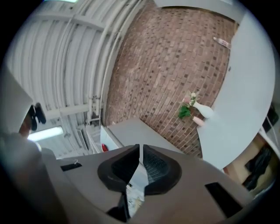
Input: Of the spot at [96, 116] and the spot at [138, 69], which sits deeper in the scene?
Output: spot at [96, 116]
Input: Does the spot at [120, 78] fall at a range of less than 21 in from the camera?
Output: No
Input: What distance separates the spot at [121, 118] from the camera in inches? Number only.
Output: 52.9
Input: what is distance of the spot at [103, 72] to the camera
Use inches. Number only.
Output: 42.1
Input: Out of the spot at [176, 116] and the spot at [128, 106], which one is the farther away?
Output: spot at [128, 106]
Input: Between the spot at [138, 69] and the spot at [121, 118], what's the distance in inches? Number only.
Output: 38.4
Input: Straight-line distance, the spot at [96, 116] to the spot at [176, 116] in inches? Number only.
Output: 76.0
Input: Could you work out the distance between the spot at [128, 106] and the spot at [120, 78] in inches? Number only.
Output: 22.2
